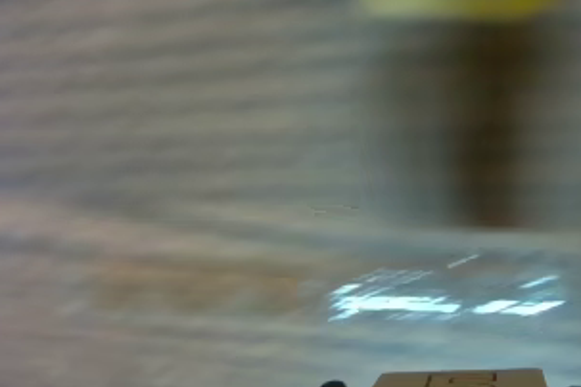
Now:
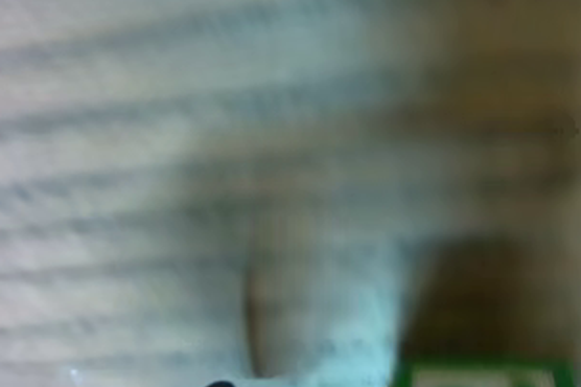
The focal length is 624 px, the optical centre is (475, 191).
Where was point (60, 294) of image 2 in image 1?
out of view
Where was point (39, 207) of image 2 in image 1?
out of view
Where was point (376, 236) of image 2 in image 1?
out of view
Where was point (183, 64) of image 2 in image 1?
out of view
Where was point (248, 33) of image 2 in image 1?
out of view
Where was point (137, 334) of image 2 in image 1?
out of view
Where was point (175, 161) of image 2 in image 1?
out of view
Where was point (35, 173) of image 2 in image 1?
out of view
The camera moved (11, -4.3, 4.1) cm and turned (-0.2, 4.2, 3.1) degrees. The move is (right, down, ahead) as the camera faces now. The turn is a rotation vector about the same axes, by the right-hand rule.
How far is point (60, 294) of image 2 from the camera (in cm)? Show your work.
Same point in image 1: out of view, so can't triangulate
Depth ≈ 9.8 cm
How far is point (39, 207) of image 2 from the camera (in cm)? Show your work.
Same point in image 1: out of view, so can't triangulate
Depth ≈ 9.2 cm
